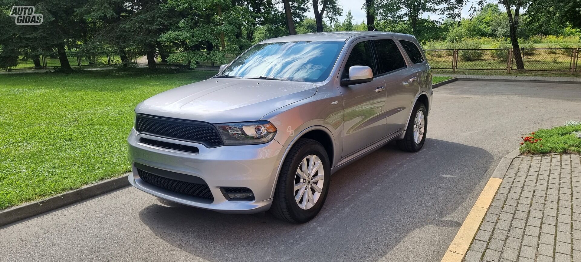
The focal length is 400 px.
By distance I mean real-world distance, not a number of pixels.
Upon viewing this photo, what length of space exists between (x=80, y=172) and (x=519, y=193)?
5.37m

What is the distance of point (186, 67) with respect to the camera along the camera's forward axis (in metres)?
27.0

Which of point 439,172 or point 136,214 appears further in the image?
point 439,172

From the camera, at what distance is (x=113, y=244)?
366 centimetres

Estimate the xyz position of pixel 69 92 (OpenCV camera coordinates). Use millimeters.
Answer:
(-8239, -1451, 14992)

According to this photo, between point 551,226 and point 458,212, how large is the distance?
0.86 metres

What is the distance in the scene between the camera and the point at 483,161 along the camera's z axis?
6.07 m

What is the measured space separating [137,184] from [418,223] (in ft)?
9.38

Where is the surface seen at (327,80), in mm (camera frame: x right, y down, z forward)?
(408, -547, 4391)

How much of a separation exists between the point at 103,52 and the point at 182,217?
906 inches

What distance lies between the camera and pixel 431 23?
24.9 metres

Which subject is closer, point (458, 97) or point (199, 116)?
point (199, 116)

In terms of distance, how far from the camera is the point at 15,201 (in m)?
4.33

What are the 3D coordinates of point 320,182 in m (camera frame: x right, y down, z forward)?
(0.31, 0.53, 4.16)

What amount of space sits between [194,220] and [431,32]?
23.4 metres

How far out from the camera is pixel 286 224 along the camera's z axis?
4.04m

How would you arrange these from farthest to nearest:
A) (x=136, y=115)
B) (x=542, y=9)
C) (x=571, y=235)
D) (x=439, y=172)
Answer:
1. (x=542, y=9)
2. (x=439, y=172)
3. (x=136, y=115)
4. (x=571, y=235)

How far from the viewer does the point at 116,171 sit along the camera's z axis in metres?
5.32

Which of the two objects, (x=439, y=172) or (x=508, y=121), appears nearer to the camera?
(x=439, y=172)

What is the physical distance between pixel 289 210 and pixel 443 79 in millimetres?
16774

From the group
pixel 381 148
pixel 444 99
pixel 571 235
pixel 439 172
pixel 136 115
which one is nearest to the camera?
pixel 571 235

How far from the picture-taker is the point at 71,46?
25797 millimetres

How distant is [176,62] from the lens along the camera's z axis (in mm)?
25375
